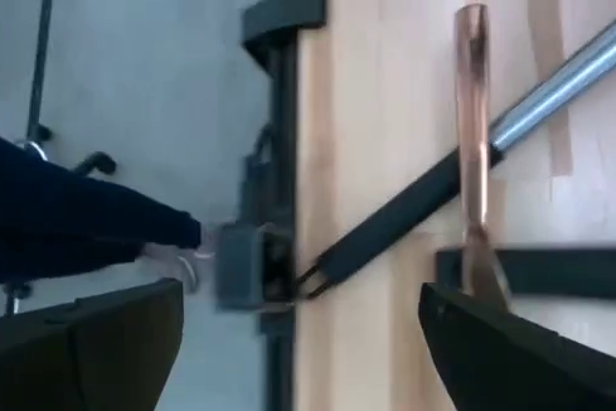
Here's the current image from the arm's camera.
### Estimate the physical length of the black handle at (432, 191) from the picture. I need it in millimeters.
around 90 millimeters

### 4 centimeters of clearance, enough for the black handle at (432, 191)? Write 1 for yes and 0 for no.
1

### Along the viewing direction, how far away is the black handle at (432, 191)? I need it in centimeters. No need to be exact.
around 21 centimeters

